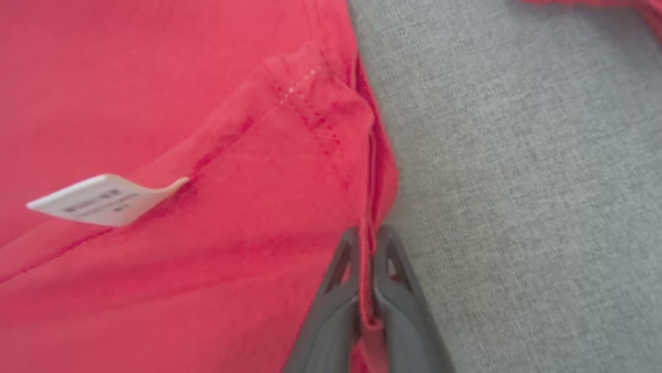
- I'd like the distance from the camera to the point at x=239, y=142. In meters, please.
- ~0.149 meters
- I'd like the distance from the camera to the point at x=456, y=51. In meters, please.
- ~0.142 meters
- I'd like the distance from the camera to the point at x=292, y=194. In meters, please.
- ~0.137 meters
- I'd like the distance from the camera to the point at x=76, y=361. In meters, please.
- ~0.145 meters
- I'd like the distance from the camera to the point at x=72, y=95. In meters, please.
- ~0.186 meters
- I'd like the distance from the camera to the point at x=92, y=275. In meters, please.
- ~0.150 meters
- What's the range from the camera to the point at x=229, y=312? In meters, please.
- ~0.135 meters
